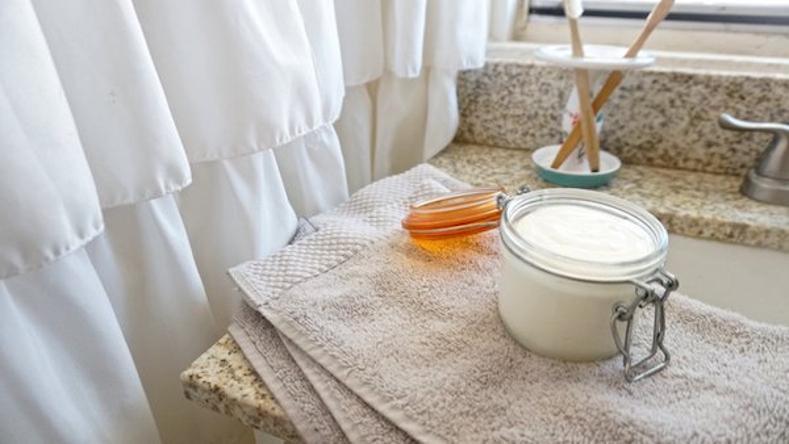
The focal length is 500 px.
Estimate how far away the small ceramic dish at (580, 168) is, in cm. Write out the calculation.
Endpoints: (531, 156), (621, 167)
Actual span ≈ 12.0 cm
Apparent span = √((621 − 531)² + (167 − 156)²) = 91 px
Distance from the camera = focal length × actual span / apparent span = 500 × 12.0 / 91 = 65.9 cm
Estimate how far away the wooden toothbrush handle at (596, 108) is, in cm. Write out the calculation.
Endpoints: (620, 70), (554, 168)
Actual span ≈ 14.9 cm
Apparent span = √((620 − 554)² + (168 − 70)²) = 118 px
Distance from the camera = focal length × actual span / apparent span = 500 × 14.9 / 118 = 63.1 cm
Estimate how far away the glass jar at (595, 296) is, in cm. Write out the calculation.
Endpoints: (587, 189), (587, 361)
Actual span ≈ 12.0 cm
Apparent span = 361 − 189 = 172 px
Distance from the camera = focal length × actual span / apparent span = 500 × 12.0 / 172 = 34.9 cm
